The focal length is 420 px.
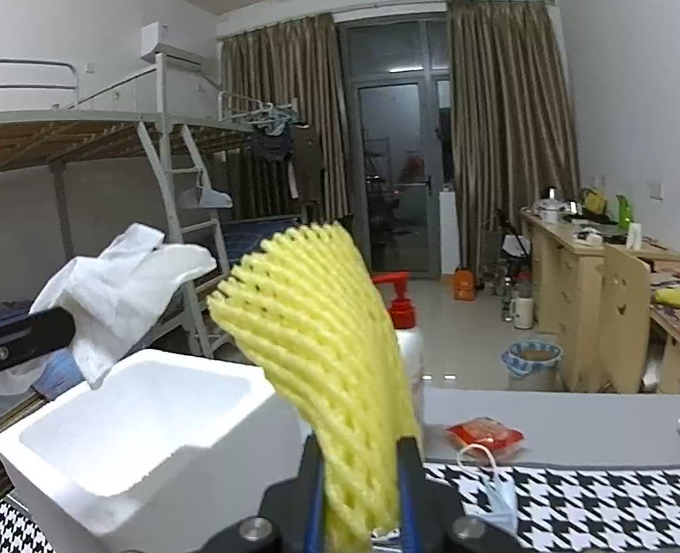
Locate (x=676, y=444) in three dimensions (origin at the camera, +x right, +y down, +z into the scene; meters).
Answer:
(0.410, 0.186, 0.360)

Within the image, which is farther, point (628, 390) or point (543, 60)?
point (543, 60)

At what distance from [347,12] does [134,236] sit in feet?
14.31

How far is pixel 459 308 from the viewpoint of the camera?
3159mm

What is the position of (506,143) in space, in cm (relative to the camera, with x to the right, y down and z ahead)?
(145.3, -123.4, 343.9)

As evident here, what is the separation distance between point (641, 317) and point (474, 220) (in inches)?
112.73

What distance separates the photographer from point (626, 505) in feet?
0.96

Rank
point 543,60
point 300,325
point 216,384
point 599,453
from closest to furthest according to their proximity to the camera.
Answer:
point 300,325 → point 216,384 → point 599,453 → point 543,60

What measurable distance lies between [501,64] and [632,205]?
1915mm

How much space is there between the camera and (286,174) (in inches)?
158.56

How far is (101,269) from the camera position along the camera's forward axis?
0.465 ft

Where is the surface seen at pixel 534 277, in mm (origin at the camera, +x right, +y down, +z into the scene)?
(1367, -28, 2759)

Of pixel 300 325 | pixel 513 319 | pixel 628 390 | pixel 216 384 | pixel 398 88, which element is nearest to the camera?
pixel 300 325

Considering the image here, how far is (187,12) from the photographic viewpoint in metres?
3.44

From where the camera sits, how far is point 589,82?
2634 millimetres

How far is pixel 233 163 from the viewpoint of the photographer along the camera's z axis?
4194mm

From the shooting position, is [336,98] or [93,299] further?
[336,98]

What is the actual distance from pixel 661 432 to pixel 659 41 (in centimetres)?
209.2

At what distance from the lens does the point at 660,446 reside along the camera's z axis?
0.36 m

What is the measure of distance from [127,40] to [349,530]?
3.80 metres

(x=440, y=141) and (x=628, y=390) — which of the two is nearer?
(x=628, y=390)

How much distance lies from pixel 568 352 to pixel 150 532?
2040 millimetres

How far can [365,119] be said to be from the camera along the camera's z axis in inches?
154.89
